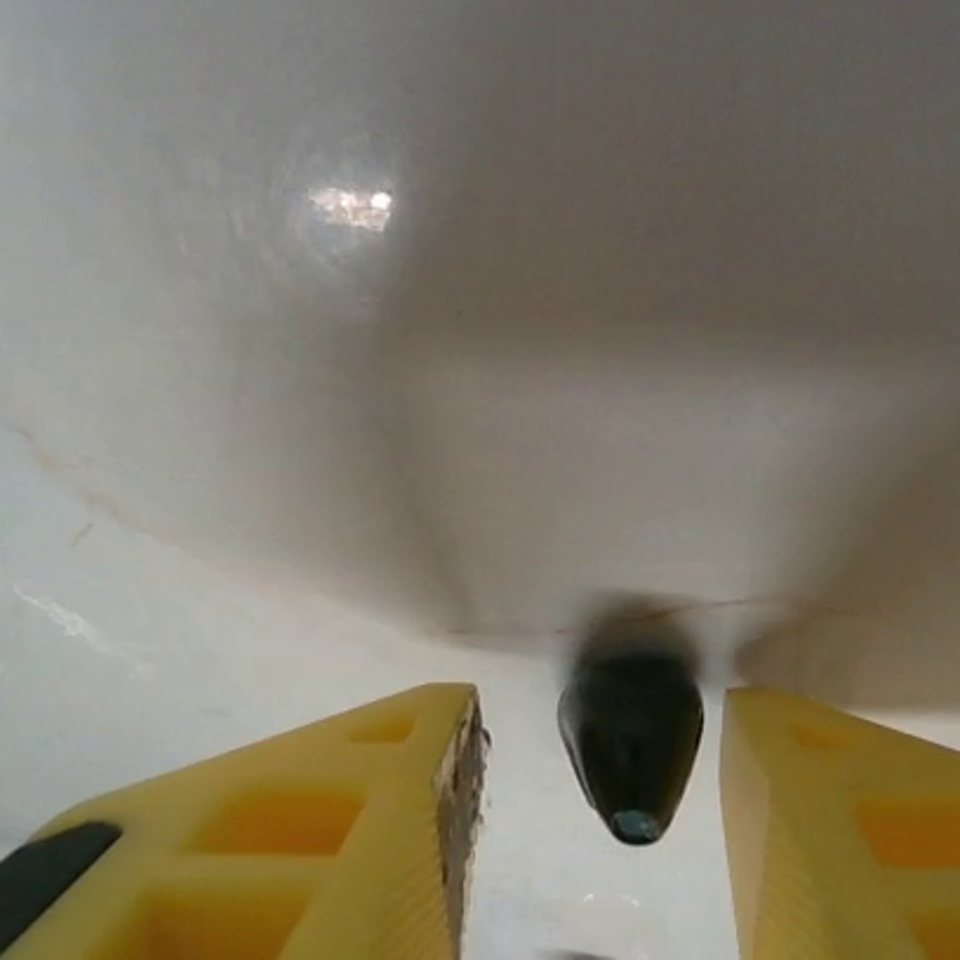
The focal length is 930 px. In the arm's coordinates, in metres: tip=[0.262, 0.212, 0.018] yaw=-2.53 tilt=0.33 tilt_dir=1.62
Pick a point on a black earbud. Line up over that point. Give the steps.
Black earbud: pixel (634, 737)
Where the gripper would land: (601, 725)
Offset right in the image ~ 0.004 m
Offset up in the image ~ 0.006 m
Image right, in the arm's axes = (cos(yaw), sin(yaw)) = (cos(-2.53), sin(-2.53)) = (-0.819, -0.574)
Image up, in the arm's axes = (-sin(yaw), cos(yaw)) = (0.574, -0.819)
Move = offset right * image right + offset up * image up = 0.004 * (-0.819, -0.574) + 0.006 * (0.574, -0.819) = (0.000, -0.007) m
Goal = tip + move = (0.262, 0.212) + (0.000, -0.007) = (0.262, 0.205) m
Length of the move = sqrt(0.000**2 + (-0.007)**2) = 0.007 m
Lined up already (within 0.02 m)? 0.007 < 0.02, so yes
